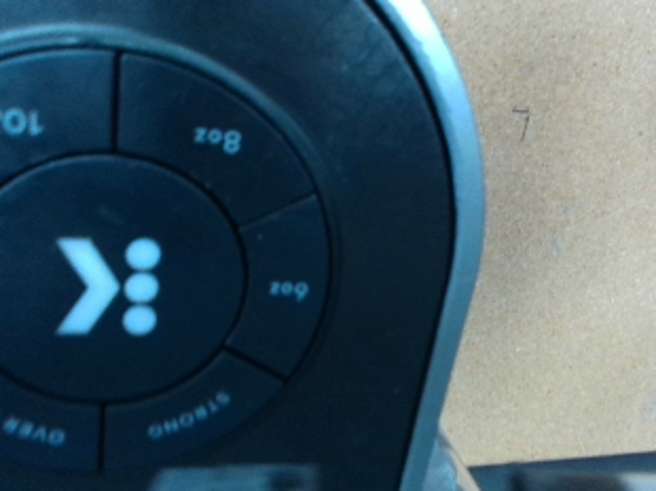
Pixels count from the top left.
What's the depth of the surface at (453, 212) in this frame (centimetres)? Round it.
11

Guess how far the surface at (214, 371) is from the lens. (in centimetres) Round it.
10

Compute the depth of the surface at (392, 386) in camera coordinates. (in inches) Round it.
5

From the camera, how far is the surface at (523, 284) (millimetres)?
504

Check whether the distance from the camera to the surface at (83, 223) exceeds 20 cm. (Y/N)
N.

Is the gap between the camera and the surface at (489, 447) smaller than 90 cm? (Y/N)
Y.

